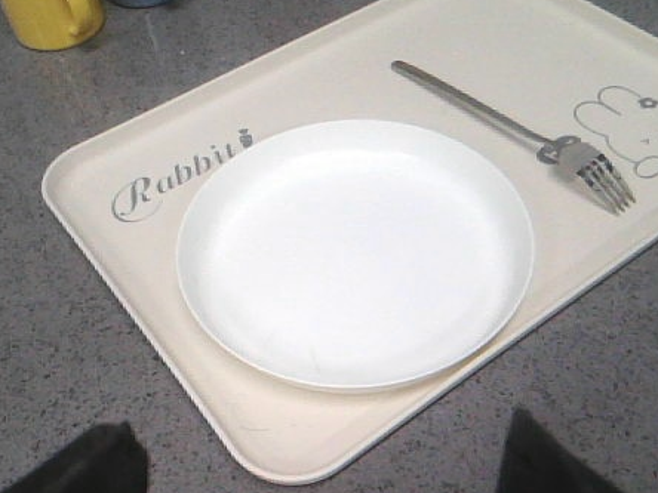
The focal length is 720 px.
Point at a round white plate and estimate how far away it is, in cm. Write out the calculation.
Position in the image: (353, 252)
Edge pixels: (178, 256), (532, 256)
Size in the image = 532 - 178 = 354 px
Physical size ≈ 18.1 cm
Depth = focal length · physical size / size in the image = 720 · 18.1 / 354 = 36.8 cm
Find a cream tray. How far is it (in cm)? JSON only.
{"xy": [292, 450], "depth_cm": 32.7}
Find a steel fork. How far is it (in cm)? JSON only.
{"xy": [520, 133], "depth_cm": 44.3}
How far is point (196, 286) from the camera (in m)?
0.371
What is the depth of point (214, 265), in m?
0.388
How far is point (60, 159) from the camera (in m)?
0.438
